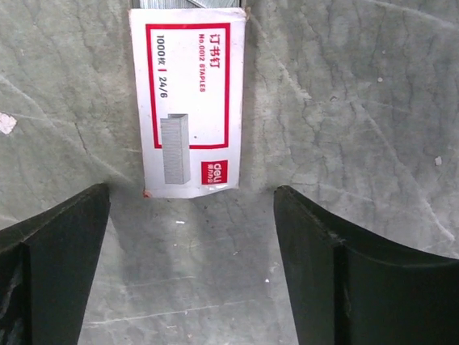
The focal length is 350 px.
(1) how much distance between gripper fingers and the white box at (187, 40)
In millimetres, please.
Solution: Roughly 64 millimeters.
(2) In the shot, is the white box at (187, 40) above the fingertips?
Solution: Yes.
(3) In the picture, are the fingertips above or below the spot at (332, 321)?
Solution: Above.
